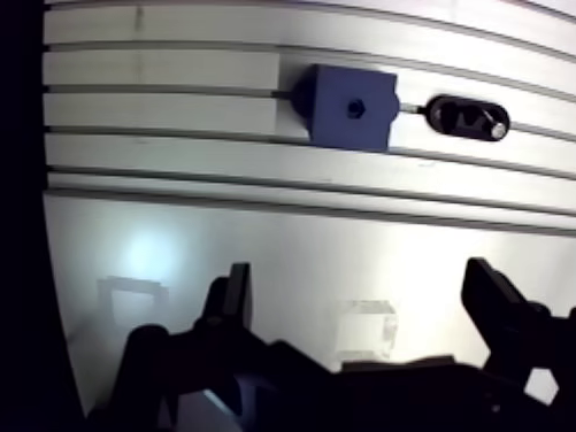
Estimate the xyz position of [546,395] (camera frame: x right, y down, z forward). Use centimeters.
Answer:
(44.2, 30.5, 61.2)

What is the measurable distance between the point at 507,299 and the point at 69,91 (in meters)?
0.496

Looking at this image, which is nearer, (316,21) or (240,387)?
(240,387)

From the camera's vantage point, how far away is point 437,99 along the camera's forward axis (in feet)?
1.498

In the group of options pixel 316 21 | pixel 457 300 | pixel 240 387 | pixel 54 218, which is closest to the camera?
pixel 240 387

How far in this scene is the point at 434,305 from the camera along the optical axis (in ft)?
1.789

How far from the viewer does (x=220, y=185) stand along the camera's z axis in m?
0.499

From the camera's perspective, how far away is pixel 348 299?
0.541 meters

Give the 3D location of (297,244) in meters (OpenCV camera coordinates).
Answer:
(0.011, 0.033, 0.513)

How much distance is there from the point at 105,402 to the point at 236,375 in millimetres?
625

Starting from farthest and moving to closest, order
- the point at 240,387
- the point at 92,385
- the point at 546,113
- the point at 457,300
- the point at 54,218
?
the point at 92,385 > the point at 457,300 > the point at 54,218 > the point at 546,113 > the point at 240,387

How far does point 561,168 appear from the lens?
1.600 ft

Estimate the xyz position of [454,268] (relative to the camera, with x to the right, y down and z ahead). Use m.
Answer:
(0.210, 0.066, 0.527)

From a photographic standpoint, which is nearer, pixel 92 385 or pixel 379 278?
pixel 379 278

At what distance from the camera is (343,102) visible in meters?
0.396

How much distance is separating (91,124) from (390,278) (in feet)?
1.324

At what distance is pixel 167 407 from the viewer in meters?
0.098

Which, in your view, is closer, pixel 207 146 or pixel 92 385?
pixel 207 146

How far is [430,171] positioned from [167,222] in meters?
0.310

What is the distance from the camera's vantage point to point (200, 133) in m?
0.482

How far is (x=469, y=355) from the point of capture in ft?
1.893

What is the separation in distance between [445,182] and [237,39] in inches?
11.24

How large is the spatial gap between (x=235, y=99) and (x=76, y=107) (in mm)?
190
